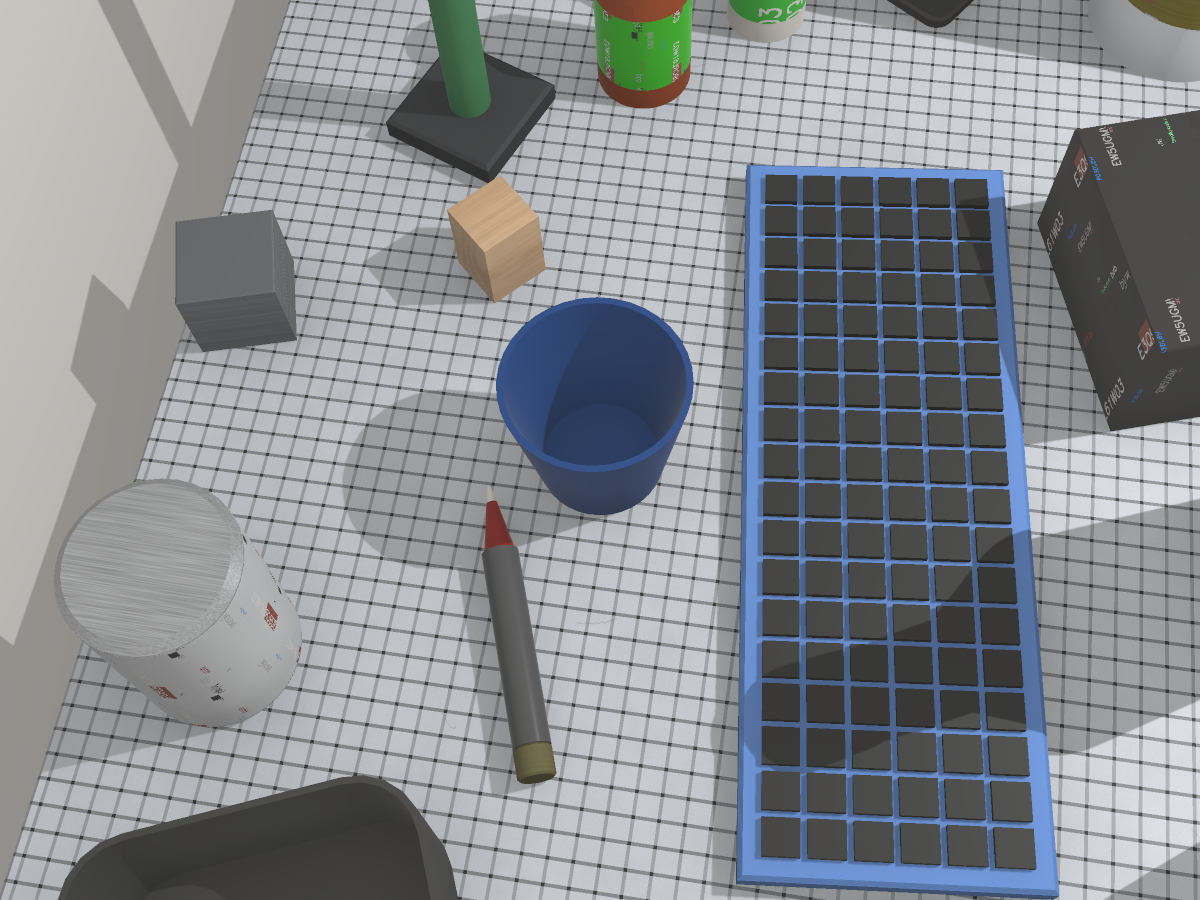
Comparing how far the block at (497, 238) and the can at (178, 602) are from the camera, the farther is the block.
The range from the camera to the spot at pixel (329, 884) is 61.5 cm.
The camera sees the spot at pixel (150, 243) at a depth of 82.1 cm.
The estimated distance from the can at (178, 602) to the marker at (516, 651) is 15.2 cm.
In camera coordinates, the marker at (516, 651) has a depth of 64.1 cm.
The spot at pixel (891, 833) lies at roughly 60.2 cm from the camera.
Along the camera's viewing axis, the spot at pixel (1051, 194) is 71.9 cm out.
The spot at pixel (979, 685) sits 63.0 cm from the camera.
